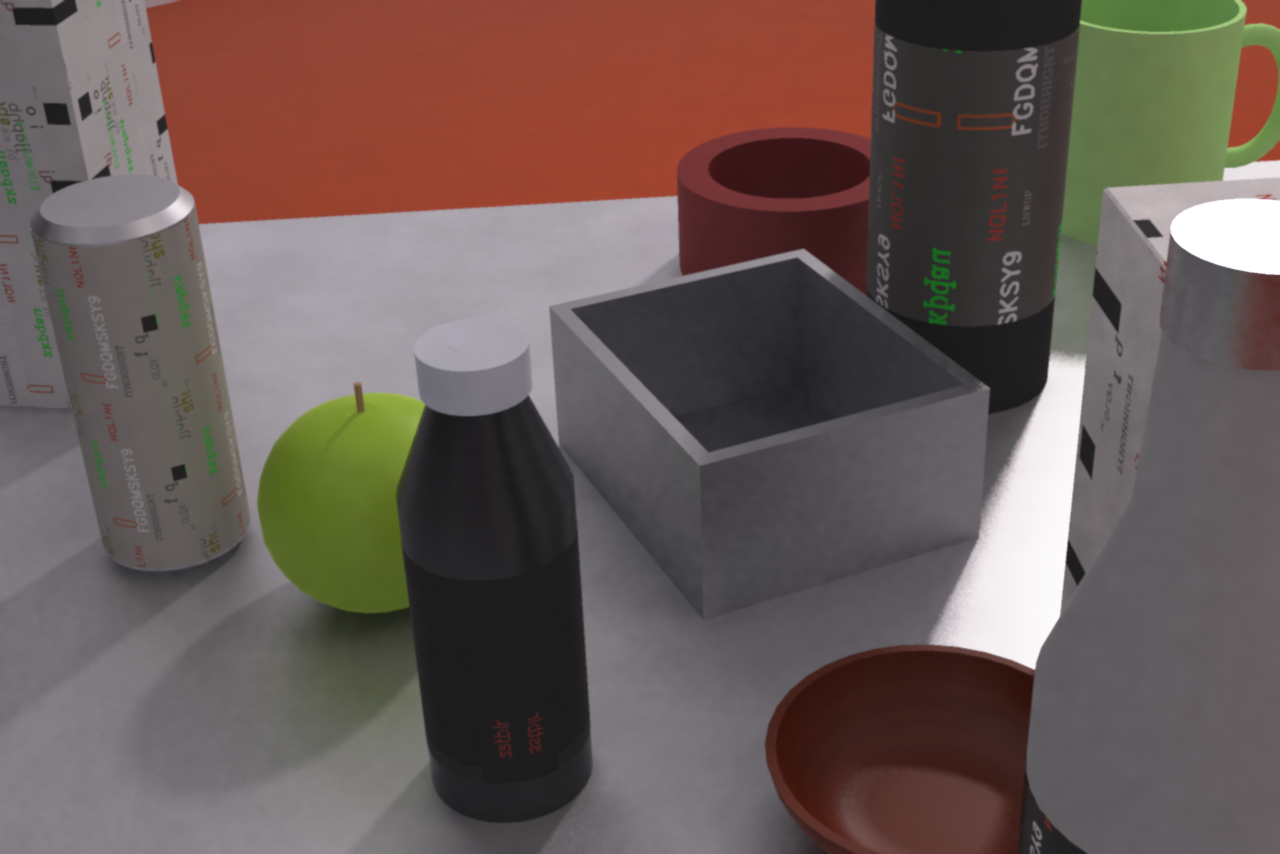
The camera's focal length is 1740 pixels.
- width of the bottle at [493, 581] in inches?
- 1.9 inches
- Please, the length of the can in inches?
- 5.5 inches
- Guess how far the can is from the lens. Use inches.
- 22.7 inches
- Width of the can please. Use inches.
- 2.0 inches
